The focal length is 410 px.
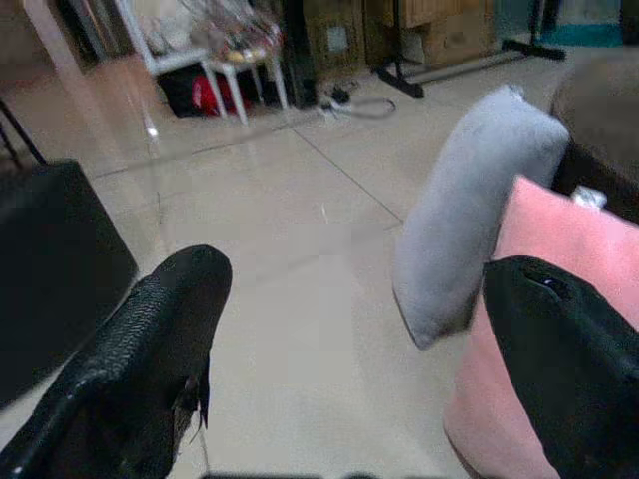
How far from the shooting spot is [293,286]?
91.8 centimetres

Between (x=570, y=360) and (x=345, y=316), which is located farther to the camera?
(x=345, y=316)

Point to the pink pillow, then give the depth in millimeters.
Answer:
[486,399], 498 millimeters

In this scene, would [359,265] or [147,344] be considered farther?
[359,265]

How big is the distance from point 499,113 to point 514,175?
112mm

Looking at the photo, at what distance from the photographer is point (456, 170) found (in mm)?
643

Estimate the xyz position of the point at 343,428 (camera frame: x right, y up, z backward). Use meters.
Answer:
(0.030, -0.303, -0.651)

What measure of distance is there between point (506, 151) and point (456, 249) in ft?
0.525

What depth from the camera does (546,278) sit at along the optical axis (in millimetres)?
80

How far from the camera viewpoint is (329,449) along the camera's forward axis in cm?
62.7

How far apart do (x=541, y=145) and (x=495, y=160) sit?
65 mm

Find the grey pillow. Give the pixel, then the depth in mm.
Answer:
(469, 211), 595 mm

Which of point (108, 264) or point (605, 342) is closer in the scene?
point (605, 342)

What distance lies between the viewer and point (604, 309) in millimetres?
69

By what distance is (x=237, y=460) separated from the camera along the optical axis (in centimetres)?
63.9

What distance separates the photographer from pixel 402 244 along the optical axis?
0.771 m

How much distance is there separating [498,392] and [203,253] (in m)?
0.484

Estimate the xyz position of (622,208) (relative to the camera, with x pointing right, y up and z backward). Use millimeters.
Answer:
(336, 35, -461)

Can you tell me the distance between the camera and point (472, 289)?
0.688m
